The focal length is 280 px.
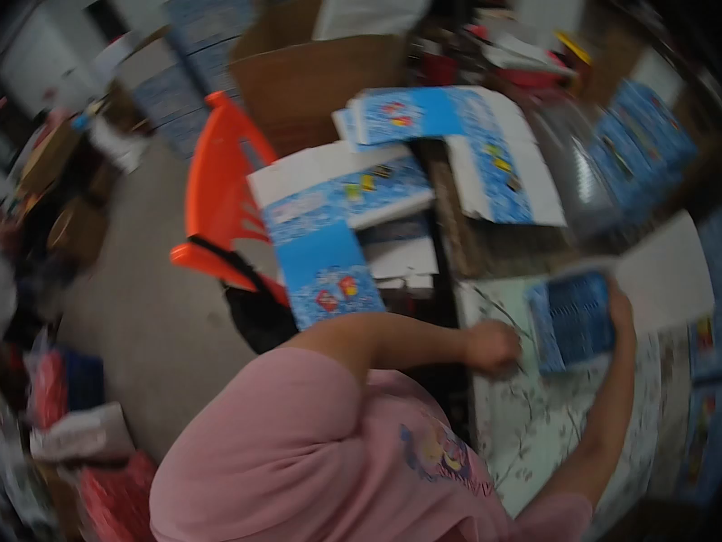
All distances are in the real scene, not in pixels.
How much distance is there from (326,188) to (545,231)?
48.2cm

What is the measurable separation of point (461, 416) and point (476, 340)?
0.256m

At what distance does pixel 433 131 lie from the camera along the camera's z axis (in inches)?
19.84

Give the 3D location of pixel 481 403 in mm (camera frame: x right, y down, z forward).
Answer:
(206, 220, 398)

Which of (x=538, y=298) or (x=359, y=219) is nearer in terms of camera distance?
(x=538, y=298)

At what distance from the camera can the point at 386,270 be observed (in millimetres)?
621

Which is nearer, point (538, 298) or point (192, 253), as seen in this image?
point (192, 253)

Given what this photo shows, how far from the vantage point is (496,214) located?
43.6 cm

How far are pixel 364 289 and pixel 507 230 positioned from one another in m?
0.319

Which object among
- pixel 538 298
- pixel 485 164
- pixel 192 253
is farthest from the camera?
pixel 485 164

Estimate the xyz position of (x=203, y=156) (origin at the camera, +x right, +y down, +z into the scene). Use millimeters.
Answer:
(-300, -224, 441)

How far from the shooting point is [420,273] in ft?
2.008

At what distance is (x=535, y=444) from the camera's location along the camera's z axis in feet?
1.183

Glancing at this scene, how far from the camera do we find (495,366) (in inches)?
15.06

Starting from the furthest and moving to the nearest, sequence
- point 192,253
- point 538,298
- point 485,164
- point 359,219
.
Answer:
point 359,219
point 485,164
point 538,298
point 192,253

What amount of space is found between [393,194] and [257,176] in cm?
29.5

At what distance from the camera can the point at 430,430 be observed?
251 mm

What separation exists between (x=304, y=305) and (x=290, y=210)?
7.66 inches

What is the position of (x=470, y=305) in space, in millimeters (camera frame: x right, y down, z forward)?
(192, 58, 459)

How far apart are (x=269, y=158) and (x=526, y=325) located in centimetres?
71.0

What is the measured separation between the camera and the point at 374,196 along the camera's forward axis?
570 mm

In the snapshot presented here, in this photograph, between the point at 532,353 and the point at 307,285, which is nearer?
the point at 532,353

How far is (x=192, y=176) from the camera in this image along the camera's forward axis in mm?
416
